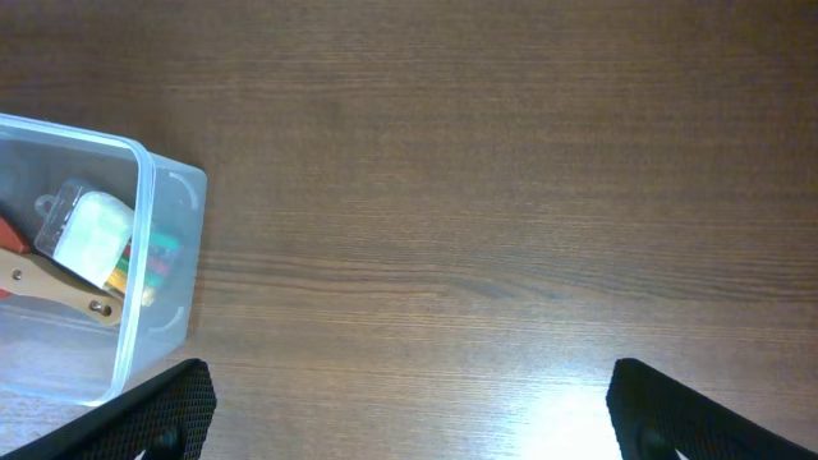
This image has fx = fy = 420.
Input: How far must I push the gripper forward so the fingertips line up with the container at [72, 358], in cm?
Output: Along the gripper's pointing direction, the container at [72, 358] lies ahead of the fingertips by 22.5 centimeters.
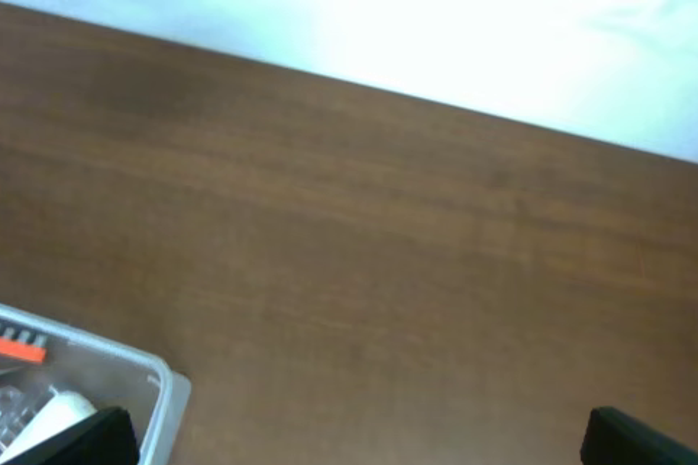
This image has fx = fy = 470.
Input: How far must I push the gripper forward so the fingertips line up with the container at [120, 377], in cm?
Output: Along the gripper's pointing direction, the container at [120, 377] lies ahead of the fingertips by 23.5 centimeters.
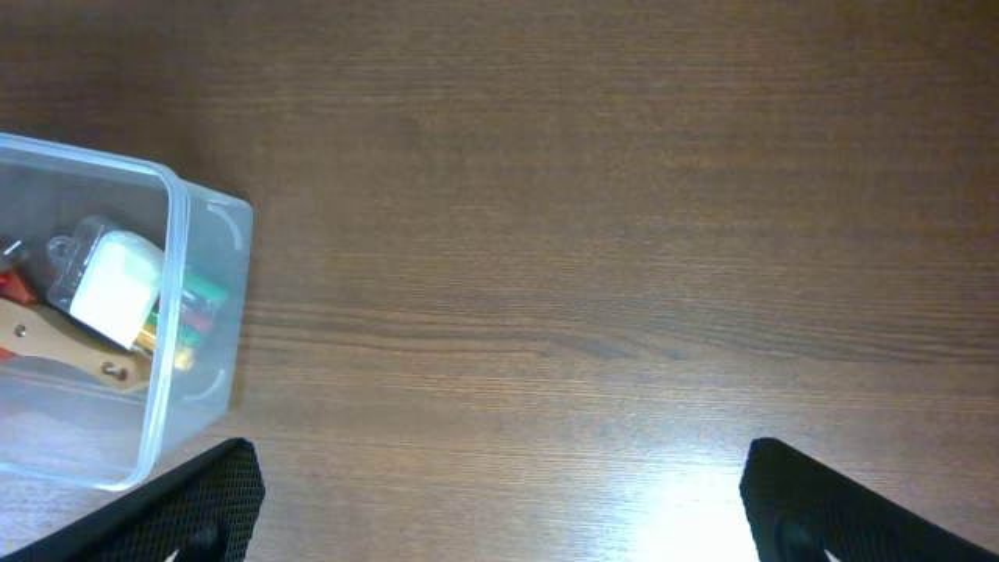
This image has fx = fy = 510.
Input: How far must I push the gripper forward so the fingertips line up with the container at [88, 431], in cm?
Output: Along the gripper's pointing direction, the container at [88, 431] lies ahead of the fingertips by 22.9 centimeters.
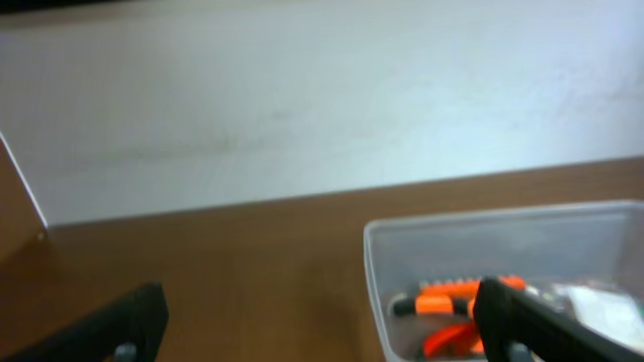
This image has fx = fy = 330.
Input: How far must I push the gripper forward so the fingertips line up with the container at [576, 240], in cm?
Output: Along the gripper's pointing direction, the container at [576, 240] lies ahead of the fingertips by 23.9 centimeters.
